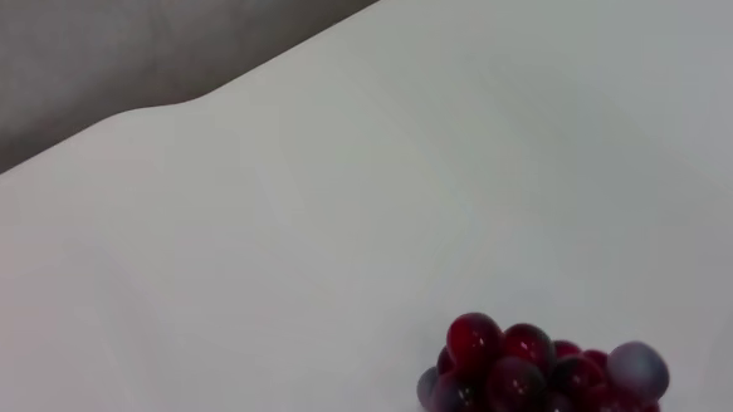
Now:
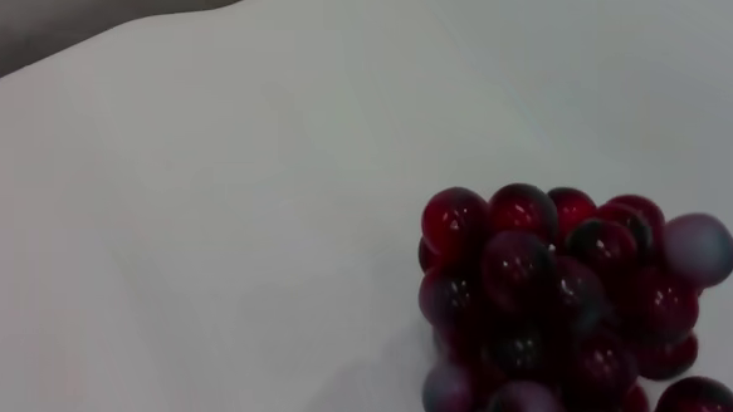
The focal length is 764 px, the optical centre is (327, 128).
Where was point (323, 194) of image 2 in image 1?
[285, 270]
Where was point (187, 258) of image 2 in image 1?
[175, 331]
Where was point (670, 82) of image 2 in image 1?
[561, 162]
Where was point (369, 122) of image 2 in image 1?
[321, 205]
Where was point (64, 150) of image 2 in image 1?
[63, 239]
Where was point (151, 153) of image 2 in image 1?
[139, 239]
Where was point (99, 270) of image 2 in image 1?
[102, 346]
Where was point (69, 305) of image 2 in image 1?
[78, 377]
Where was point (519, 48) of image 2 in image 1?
[442, 135]
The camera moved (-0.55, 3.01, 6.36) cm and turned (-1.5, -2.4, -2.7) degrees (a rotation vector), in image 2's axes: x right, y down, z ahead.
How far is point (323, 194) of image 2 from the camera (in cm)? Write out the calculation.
Match in image 1: (285, 270)
Lens distortion: small
Corrected for the turn = (285, 270) rotated by (1.5, 2.4, 2.7) degrees = (311, 248)
Shift in y = 248 - 194 = 54 px
Pixels from centre = 248 - 128 = 120 px
Depth = (focal length * move down - pixels from centre * move ahead) / shift = (764 * 3.01 - 120 * 6.36) / 54 = (2299.64 - 763.2) / 54 = 1536.44 / 54 = 28.5 cm
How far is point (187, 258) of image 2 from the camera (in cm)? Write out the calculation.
Match in image 1: (175, 331)
Lens distortion: small
Corrected for the turn = (175, 331) rotated by (1.5, 2.4, 2.7) degrees = (200, 302)
Shift in y = 302 - 258 = 44 px
Pixels from centre = 302 - 128 = 174 px
Depth = (focal length * move down - pixels from centre * move ahead) / shift = (764 * 3.01 - 174 * 6.36) / 44 = (2299.64 - 1106.64) / 44 = 1193 / 44 = 27.1 cm
